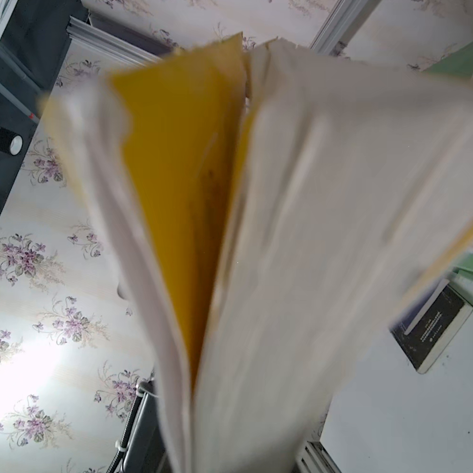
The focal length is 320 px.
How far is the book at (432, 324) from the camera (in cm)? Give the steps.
True span ≈ 15.0 cm
Edges: (405, 353), (461, 295)
Span in pixels = √((461 − 405)² + (353 − 295)²) = 81 px
Distance = focal length × true span / span in pixels = 320 × 15.0 / 81 = 59.3 cm
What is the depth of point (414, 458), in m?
0.545
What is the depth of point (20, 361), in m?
0.783
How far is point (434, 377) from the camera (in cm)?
56.0
